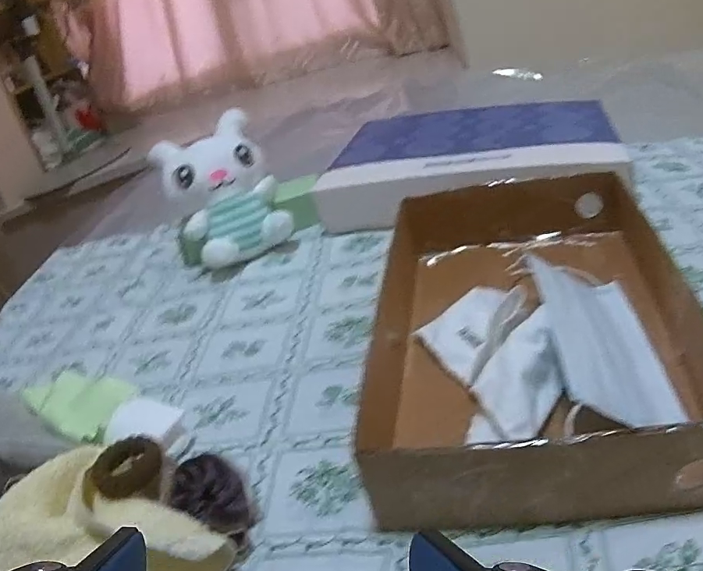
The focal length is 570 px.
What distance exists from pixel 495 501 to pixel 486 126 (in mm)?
553

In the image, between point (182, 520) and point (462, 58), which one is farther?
point (462, 58)

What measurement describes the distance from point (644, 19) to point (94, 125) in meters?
1.965

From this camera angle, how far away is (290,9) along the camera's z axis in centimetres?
201.9

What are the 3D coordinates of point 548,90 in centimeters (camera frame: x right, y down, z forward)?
(39.2, -39.6, 106.9)

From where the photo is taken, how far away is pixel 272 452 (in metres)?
0.388

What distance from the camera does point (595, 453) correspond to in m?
0.258

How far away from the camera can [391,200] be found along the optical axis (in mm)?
645

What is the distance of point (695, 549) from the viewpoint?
0.242 meters

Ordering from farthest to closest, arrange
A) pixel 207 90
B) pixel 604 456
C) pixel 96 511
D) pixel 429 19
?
pixel 207 90 → pixel 429 19 → pixel 96 511 → pixel 604 456

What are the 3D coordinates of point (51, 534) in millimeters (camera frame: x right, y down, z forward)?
(-178, 144, 292)

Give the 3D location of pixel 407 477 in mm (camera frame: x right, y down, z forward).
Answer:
(30, 96, 286)

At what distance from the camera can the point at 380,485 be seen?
0.962ft

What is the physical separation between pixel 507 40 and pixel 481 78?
18.4 cm

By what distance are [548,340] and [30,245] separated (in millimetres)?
1782

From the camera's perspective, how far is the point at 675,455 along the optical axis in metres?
0.249

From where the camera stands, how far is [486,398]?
1.148ft

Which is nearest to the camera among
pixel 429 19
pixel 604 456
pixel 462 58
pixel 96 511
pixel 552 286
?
pixel 604 456

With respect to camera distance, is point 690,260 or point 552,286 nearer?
point 552,286

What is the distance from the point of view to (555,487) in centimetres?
27.2

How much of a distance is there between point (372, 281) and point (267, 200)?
191mm

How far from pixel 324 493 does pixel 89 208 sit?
1549mm

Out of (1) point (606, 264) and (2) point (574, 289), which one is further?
(1) point (606, 264)
